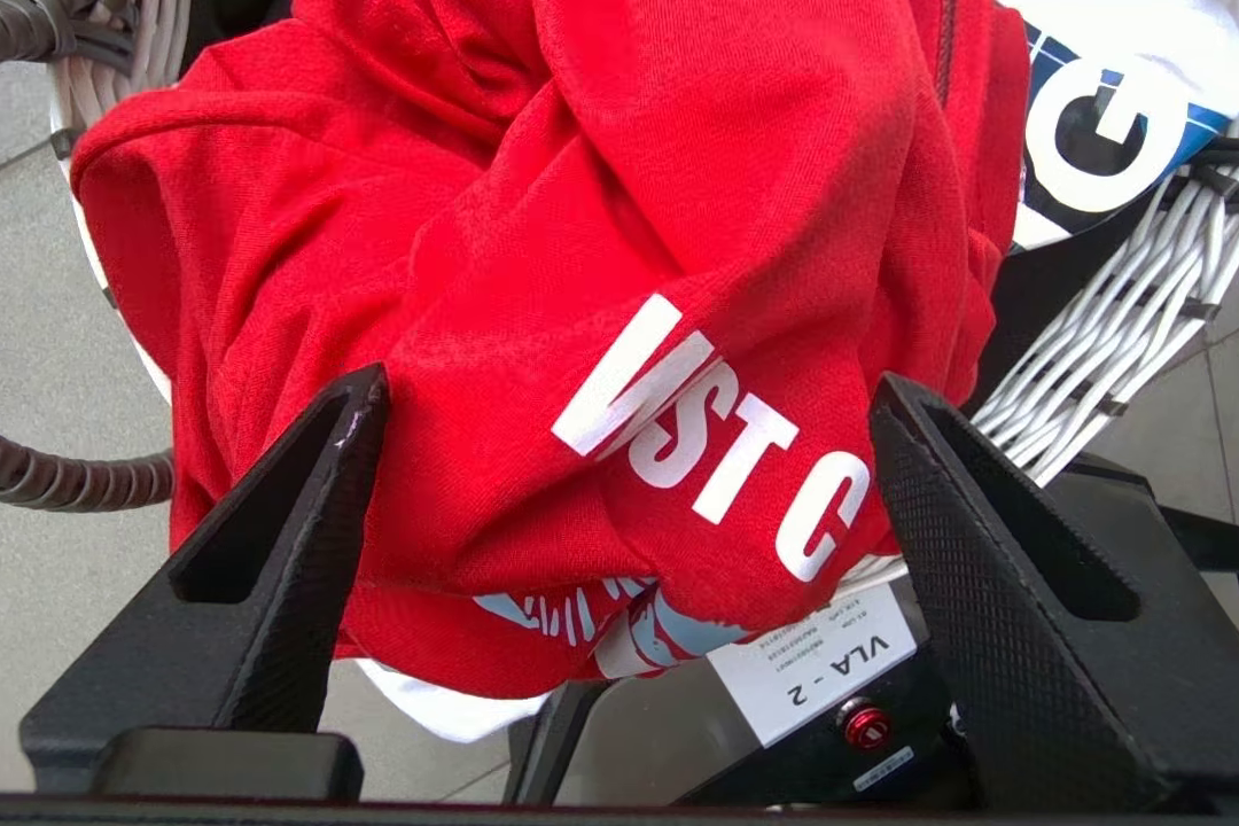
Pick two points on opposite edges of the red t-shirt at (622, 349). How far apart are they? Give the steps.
Actual span ≈ 20.7 cm
Opposite edges: (143, 349), (982, 349)
Apparent span = 982 − 143 = 839 px
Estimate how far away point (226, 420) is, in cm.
16.0
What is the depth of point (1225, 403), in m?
0.740
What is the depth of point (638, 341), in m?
0.109
